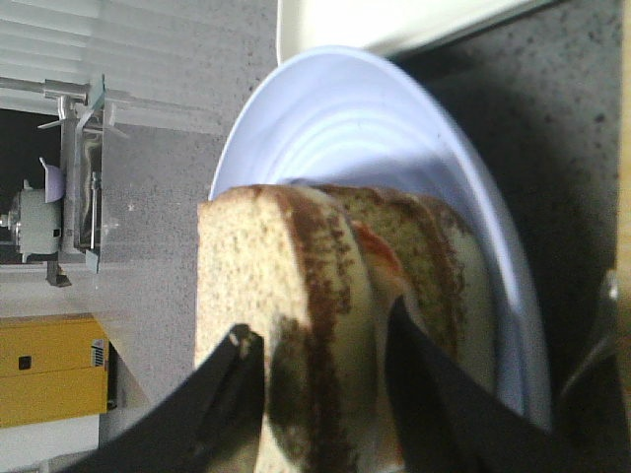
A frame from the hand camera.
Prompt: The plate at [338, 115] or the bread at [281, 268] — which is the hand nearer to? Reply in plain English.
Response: The nearer one: the bread.

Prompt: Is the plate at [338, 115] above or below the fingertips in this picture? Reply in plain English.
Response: The plate at [338, 115] appears above the fingertips in the picture.

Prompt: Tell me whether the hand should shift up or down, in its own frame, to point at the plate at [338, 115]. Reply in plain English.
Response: Shift up.

